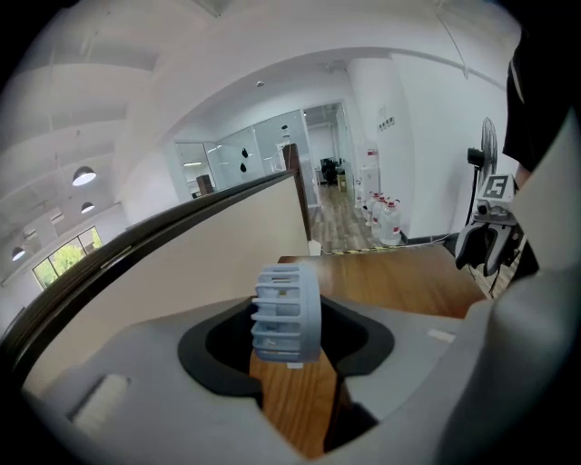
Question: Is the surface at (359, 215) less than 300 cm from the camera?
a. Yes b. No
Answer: a

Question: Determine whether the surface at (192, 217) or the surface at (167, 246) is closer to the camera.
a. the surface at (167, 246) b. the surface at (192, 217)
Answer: a

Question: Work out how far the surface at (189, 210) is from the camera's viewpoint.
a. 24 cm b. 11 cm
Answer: a

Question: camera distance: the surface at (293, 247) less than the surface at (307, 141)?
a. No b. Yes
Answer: b

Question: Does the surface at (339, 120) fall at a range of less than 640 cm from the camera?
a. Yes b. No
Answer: a

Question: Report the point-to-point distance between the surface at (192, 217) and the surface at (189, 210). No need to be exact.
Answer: 6 cm

